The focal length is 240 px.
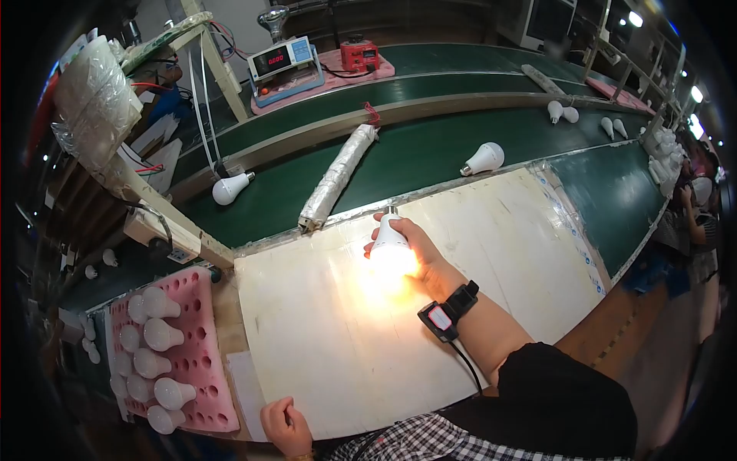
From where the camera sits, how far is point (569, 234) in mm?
428

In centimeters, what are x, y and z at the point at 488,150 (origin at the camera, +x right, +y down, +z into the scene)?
(25.7, -18.6, 47.6)

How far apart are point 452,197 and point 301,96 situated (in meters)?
0.628

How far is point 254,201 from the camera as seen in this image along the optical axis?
0.541 meters

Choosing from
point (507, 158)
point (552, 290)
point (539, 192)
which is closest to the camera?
point (552, 290)

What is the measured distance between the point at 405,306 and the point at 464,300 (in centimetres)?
10.9

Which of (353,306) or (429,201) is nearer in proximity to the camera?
(353,306)

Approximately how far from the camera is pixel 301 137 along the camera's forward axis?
1.738 ft

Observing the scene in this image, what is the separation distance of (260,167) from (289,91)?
34.1 cm

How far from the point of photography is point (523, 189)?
1.599ft

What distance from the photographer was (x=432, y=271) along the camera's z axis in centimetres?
36.4

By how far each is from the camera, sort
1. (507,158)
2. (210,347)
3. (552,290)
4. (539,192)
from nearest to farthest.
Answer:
(210,347)
(552,290)
(539,192)
(507,158)

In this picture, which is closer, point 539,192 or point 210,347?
point 210,347

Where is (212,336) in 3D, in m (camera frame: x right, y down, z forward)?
(-0.332, 0.212, 0.354)

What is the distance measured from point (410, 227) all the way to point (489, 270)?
7.47 inches

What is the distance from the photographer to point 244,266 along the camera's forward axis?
17.01 inches

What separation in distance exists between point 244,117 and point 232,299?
0.650 m

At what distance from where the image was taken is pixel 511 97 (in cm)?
58.8

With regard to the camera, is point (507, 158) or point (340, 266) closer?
point (340, 266)

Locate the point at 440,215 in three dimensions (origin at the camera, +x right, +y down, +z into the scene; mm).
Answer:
(131, -32, 467)

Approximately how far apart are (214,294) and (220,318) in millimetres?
61

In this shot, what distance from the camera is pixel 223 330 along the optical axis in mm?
377

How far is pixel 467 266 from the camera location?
41.9 cm
